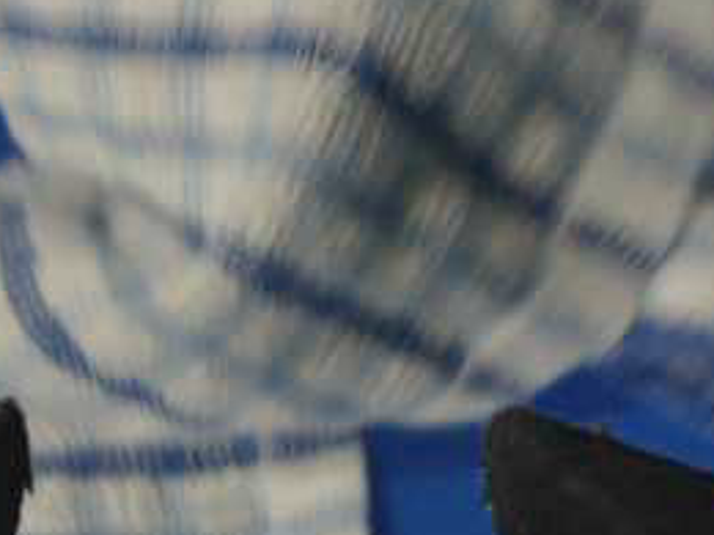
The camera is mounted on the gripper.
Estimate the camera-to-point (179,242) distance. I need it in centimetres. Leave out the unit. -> 24.5
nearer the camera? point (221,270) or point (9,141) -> point (221,270)
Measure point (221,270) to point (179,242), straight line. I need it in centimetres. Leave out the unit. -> 0.9
